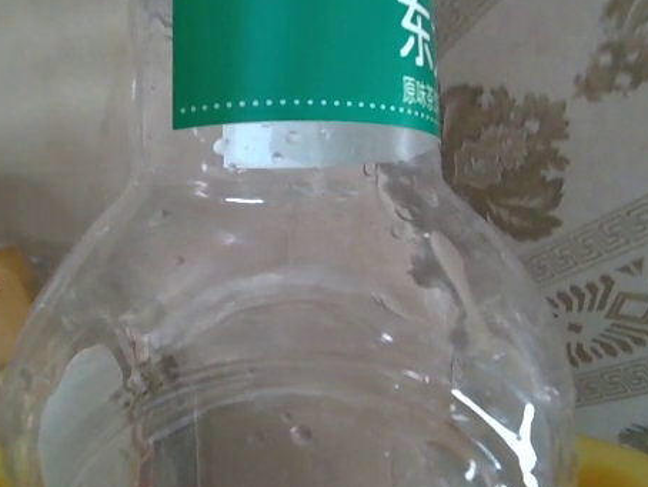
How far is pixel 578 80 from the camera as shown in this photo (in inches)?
6.54

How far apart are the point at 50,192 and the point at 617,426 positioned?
0.237 m

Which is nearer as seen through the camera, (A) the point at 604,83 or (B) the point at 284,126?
(B) the point at 284,126

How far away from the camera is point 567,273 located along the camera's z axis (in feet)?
0.664

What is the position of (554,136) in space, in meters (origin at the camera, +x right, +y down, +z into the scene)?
(0.072, -0.034, 0.179)

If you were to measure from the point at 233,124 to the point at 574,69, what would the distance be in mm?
130

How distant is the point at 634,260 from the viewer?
0.612 ft

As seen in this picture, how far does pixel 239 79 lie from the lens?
0.072 metres

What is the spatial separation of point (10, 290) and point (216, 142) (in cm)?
12.0

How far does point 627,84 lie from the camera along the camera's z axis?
6.29 inches

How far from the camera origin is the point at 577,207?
188mm

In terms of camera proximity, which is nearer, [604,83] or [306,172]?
[306,172]

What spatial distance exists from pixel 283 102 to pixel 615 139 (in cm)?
13.4

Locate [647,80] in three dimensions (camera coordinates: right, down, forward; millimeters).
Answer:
(88, -45, 157)

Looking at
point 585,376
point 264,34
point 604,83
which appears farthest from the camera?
point 585,376

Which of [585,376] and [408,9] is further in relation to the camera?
[585,376]

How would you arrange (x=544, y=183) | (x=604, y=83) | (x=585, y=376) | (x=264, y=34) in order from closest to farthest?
(x=264, y=34) < (x=604, y=83) < (x=544, y=183) < (x=585, y=376)

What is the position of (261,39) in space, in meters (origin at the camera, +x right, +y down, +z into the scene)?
(-0.008, -0.027, 0.072)

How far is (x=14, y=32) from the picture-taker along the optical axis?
142 millimetres

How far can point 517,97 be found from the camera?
7.04 inches

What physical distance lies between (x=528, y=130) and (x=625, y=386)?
104 millimetres

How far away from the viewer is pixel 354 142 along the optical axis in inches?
2.95
